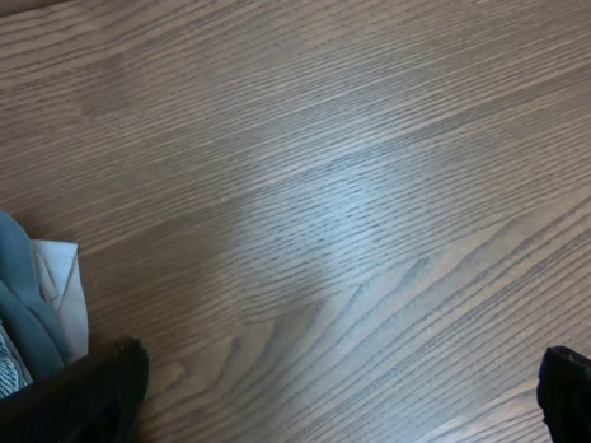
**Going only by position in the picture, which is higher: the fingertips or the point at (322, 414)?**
the fingertips

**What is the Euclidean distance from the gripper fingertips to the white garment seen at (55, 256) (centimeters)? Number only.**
22.7

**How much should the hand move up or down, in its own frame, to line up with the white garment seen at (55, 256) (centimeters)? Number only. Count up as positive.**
-5.7

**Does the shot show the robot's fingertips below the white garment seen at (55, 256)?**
yes

